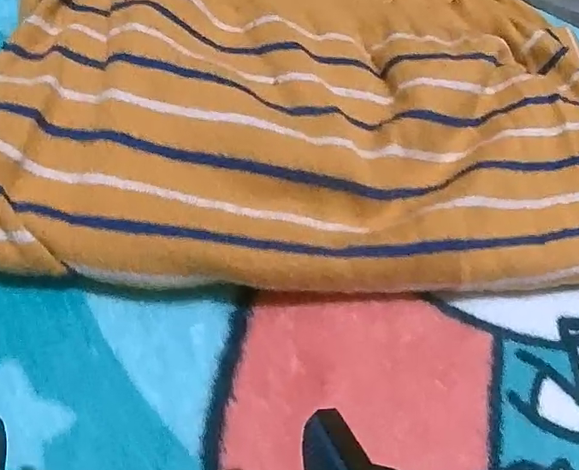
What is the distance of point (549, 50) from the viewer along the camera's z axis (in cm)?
32.3

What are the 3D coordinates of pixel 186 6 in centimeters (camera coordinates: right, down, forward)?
(-4.9, -12.2, 25.7)

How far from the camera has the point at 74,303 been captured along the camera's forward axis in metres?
0.208

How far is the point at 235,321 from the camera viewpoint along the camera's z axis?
0.723 ft

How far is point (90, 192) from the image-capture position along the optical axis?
0.668 feet

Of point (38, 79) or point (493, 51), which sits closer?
point (38, 79)

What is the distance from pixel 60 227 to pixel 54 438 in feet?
0.281

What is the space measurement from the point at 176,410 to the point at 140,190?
91 millimetres

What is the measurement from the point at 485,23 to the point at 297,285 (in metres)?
0.257

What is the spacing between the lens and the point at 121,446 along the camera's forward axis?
0.183 metres

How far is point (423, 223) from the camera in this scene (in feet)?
0.757

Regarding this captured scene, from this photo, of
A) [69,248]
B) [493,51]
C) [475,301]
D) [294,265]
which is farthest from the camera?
[493,51]

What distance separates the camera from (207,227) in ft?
0.688

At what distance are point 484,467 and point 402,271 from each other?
97 millimetres

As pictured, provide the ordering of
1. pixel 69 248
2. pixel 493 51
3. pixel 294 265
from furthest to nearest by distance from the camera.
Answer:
pixel 493 51 → pixel 294 265 → pixel 69 248

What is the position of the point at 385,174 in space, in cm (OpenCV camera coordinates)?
(4.5, -2.8, 24.0)

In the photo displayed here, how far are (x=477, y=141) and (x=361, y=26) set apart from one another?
0.308ft

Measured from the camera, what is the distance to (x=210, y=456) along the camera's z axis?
0.189 meters

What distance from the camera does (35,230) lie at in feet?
0.632

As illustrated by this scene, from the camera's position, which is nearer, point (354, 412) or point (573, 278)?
point (354, 412)

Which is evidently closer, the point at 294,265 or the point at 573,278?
the point at 294,265

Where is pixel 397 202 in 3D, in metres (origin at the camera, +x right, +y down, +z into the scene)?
(0.050, -0.015, 0.240)

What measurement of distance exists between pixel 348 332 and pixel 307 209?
0.185ft
